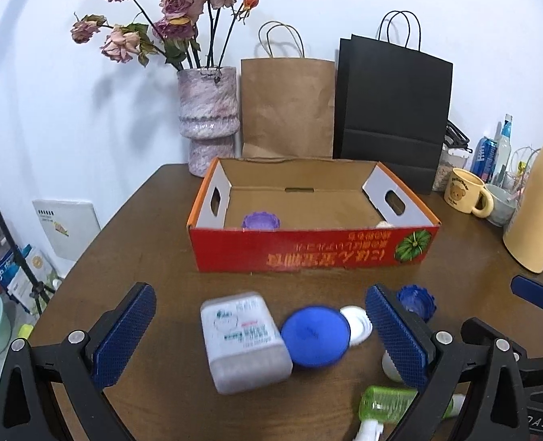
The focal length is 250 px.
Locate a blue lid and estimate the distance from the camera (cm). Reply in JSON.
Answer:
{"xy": [316, 335], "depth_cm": 20.6}

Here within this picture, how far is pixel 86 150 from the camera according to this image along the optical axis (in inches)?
23.27

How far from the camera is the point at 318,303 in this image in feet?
0.872

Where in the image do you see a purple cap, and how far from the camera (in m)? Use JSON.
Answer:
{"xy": [260, 221], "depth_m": 0.356}

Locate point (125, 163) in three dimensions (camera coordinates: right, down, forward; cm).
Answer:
(-42.6, -16.3, 61.9)

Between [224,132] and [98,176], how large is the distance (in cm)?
49.6

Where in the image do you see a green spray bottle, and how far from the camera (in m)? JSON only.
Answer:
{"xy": [386, 401], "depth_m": 0.141}

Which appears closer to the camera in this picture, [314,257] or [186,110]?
[314,257]

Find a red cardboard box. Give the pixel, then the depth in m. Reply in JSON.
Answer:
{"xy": [314, 251], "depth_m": 0.285}

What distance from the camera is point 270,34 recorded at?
43.8 cm

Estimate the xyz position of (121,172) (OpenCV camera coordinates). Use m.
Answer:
(-0.447, -0.141, 0.636)

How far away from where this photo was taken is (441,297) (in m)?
0.263

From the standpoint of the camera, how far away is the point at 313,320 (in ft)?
0.720

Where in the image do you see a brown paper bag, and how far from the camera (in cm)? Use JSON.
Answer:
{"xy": [288, 106], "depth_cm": 47.8}

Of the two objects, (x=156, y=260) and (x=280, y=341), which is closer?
(x=280, y=341)

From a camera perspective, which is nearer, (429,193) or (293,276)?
(293,276)

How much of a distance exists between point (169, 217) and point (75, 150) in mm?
539

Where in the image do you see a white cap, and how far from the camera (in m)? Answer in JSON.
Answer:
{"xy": [357, 323], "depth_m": 0.225}

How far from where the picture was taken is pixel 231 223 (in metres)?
0.382

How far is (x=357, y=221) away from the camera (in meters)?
0.402

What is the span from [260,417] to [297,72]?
547 mm

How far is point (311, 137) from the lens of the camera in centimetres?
50.1

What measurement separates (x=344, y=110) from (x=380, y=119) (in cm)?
7.7
